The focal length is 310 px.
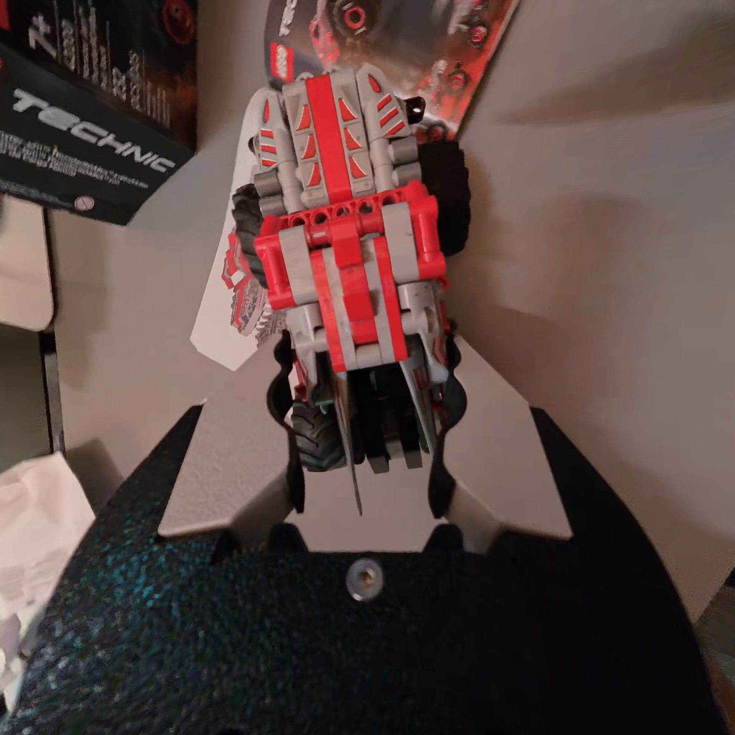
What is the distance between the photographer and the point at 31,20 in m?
0.13

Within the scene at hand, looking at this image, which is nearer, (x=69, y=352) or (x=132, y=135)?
(x=132, y=135)

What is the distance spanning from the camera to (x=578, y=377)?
0.20 m

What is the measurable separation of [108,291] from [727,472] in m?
0.48

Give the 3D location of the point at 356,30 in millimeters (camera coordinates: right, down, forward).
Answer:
(-6, -187, 171)

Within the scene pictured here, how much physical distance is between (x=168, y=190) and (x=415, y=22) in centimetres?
19.8

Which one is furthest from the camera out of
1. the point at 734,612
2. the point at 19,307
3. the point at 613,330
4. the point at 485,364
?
the point at 19,307

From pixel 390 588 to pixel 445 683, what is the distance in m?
0.01

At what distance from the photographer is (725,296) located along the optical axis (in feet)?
0.57

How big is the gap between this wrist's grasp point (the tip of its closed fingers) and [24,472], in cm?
42.3

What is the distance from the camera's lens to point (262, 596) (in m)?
0.05

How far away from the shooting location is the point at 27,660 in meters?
0.43

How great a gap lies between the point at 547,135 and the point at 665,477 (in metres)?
0.23

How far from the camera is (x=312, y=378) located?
0.355 ft

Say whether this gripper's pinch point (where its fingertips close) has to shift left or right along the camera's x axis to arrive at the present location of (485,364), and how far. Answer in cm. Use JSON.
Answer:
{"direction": "right", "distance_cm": 4.3}

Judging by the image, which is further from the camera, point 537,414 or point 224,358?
point 224,358

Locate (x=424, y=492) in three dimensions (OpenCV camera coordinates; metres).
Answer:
(0.046, 0.101, 0.249)

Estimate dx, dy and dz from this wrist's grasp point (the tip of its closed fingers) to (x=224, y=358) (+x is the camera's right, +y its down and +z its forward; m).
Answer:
(-0.120, 0.007, 0.105)

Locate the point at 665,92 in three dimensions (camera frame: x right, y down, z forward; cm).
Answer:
(15.5, -14.3, 16.0)

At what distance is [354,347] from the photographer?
0.10m

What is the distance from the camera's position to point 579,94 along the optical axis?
0.17m

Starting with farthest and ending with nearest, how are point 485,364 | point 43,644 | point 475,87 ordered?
1. point 475,87
2. point 485,364
3. point 43,644

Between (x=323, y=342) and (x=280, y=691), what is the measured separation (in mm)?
79

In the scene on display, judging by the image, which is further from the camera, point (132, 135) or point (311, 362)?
point (132, 135)

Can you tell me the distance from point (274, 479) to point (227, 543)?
15 mm

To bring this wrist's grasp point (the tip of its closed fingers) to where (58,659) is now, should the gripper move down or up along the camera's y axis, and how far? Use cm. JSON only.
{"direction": "down", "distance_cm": 5.7}

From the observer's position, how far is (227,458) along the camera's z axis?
75 millimetres
